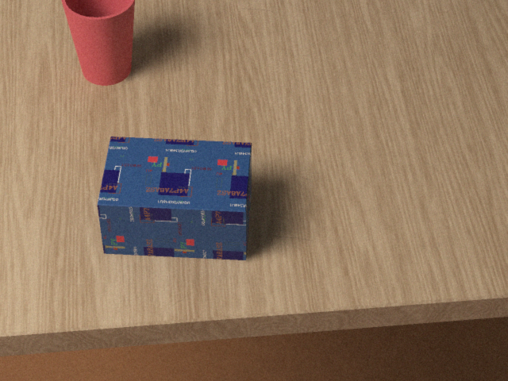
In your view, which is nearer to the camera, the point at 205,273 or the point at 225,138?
the point at 205,273

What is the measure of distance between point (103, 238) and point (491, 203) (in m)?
0.328

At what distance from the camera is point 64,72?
3.674 ft

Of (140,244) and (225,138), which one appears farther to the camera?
(225,138)

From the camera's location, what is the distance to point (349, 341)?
6.689 feet

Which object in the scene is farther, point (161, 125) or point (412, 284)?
point (161, 125)

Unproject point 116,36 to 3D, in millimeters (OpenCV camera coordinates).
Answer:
(-122, -137, 1061)

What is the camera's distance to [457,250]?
976 mm

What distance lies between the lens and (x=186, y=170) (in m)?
0.952

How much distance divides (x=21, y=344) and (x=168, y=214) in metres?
0.153

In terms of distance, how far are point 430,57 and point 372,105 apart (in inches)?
3.51

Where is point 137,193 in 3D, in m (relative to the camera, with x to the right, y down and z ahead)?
(-0.091, 0.002, 0.935)

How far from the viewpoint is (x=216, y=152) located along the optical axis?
966 mm

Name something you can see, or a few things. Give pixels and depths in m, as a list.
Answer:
- box [176,198]: 0.931 m

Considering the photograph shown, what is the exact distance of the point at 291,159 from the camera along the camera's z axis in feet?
3.429

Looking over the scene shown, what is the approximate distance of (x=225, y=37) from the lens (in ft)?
3.790

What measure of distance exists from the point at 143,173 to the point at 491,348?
122.2cm

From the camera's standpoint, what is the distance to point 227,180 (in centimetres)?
94.4
